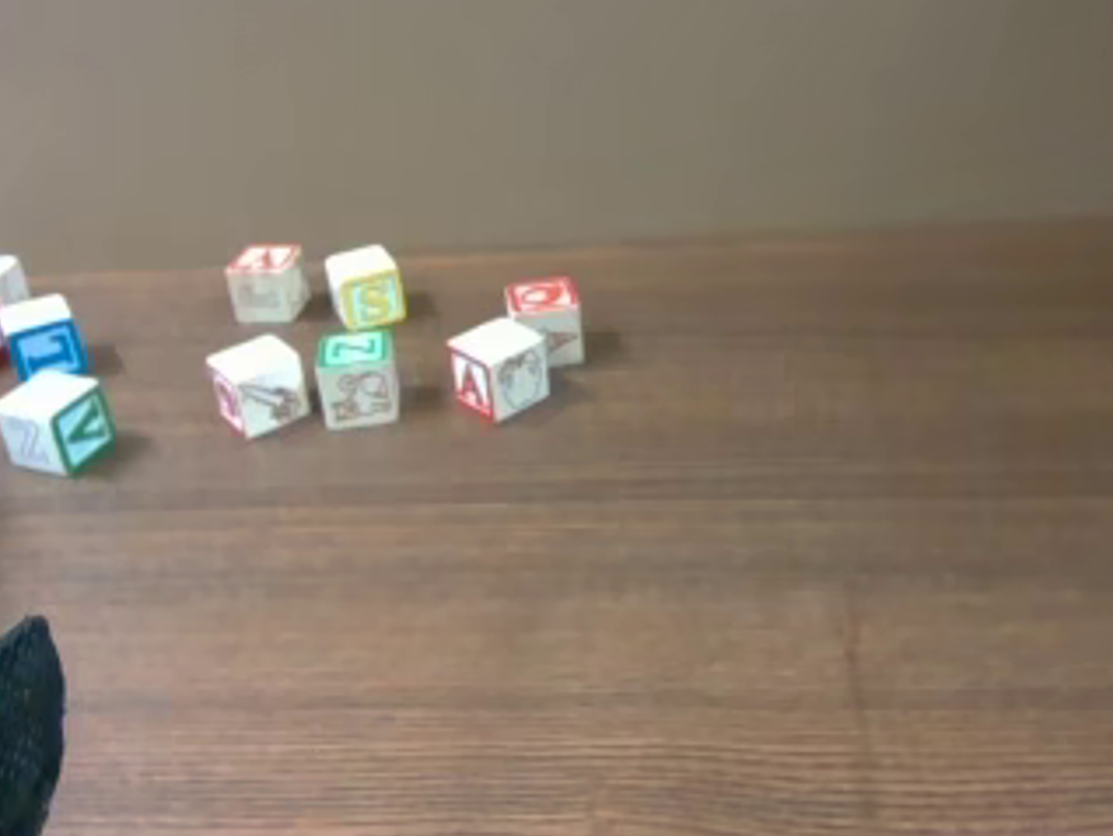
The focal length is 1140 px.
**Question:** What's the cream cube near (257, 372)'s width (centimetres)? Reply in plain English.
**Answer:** For the cream cube near (257, 372), the width is 3.7 cm.

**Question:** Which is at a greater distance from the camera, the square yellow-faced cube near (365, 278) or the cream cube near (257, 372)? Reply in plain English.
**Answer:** Between the square yellow-faced cube near (365, 278) and the cream cube near (257, 372), the one lying at greater depth is the square yellow-faced cube.

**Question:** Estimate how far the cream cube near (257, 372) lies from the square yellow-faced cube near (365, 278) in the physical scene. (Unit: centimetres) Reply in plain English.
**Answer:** As the crow flies, the square yellow-faced cube near (365, 278) to the cream cube near (257, 372) is 9.1 cm.

